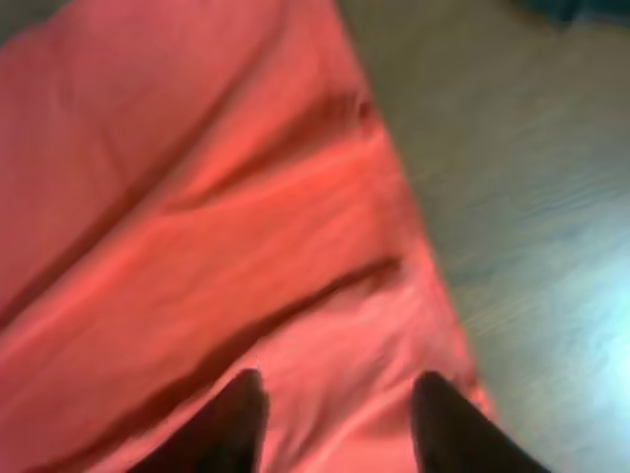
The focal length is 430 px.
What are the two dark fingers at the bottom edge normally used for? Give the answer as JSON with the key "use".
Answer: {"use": "gripping and holding objects"}
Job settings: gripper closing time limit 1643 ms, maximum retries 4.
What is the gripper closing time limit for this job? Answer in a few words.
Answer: 1643 ms
How far away from the viewer does pixel column 546, row 84 sit? Roughly is fine.
Answer: Approximately 21cm
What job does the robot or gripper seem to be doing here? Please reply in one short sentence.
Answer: It seems to be handling or straightening out a cloth.
So how far away from us is the cloth at column 158, row 225 in this picture? Roughly is fine.
Answer: Approximately 25cm
Pixel column 13, row 310 and pixel column 345, row 200: which is further from the camera?
Answer: Pixel column 13, row 310
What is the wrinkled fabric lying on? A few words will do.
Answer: a smooth, shiny surface
